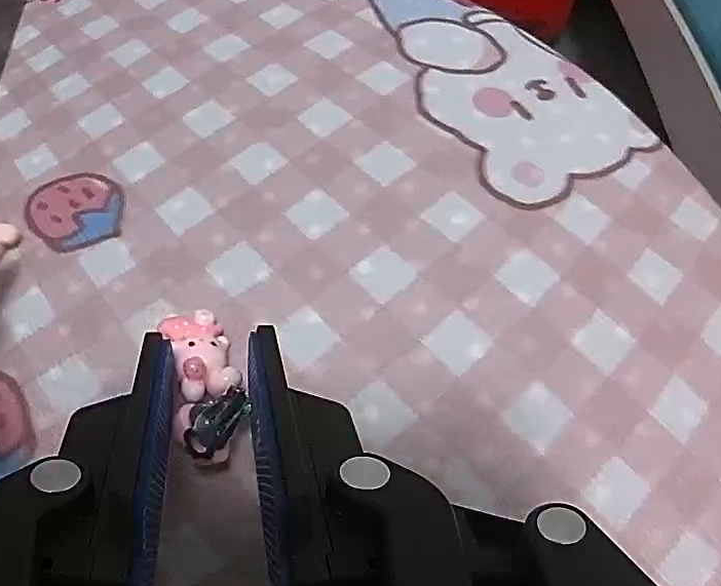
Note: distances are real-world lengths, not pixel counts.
Distance between pixel 570,346 and pixel 250,251 please
No need to be exact. Answer in a sentence.
The 3D distance between pixel 570,346 and pixel 250,251 comes to 0.08 m.

Along the viewing direction, how far away is pixel 154,236? No need to be exact. Answer in a sentence.
Seen from the camera, pixel 154,236 lies at a depth of 0.16 m.

how far behind pixel 198,585, depth-wise, is pixel 250,251? No need to be exact. Answer in a sentence.
The offset in depth of pixel 250,251 relative to pixel 198,585 is 0.04 m.

i need the depth for pixel 203,537
No need to be exact. Answer in a sentence.
The camera is separated from pixel 203,537 by 0.12 m.

